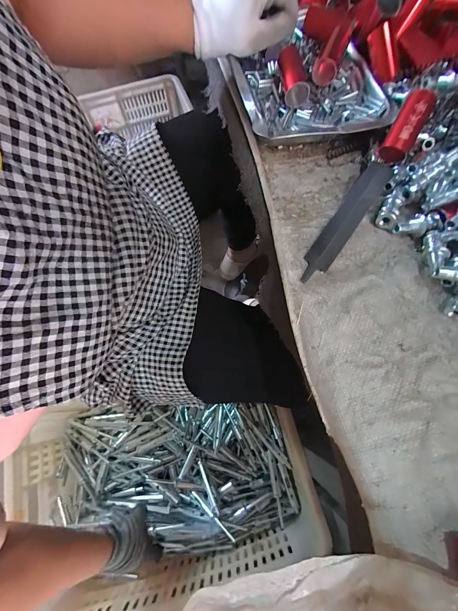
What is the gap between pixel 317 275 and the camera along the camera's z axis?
0.878 ft

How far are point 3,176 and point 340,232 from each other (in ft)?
0.911

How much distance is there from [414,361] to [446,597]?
0.150m

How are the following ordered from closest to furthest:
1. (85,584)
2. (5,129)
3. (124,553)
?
1. (5,129)
2. (124,553)
3. (85,584)

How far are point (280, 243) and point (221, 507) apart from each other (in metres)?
0.567

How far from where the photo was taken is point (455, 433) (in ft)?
0.698

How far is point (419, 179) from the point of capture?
27.1cm

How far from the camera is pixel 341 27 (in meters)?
0.316

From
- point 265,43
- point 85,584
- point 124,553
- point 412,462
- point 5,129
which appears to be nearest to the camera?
point 5,129

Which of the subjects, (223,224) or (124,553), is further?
(223,224)

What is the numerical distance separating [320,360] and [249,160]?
244 mm

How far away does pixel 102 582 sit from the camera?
0.528 metres

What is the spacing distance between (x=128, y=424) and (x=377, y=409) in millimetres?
543

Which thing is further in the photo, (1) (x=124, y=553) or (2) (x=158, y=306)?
(1) (x=124, y=553)

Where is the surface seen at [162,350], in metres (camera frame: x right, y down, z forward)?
(-0.095, 0.064, 0.374)

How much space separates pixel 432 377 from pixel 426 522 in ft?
0.357

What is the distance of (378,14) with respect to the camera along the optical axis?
0.307 metres

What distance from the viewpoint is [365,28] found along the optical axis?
0.331 m

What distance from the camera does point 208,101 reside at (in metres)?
0.447

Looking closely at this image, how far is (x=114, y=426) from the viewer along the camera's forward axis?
23.23 inches

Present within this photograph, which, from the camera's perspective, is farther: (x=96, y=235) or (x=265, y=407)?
(x=265, y=407)

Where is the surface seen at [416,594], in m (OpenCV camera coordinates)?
(0.117, 0.180, 0.164)

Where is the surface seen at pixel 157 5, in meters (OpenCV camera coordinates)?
(-0.075, -0.313, 0.275)
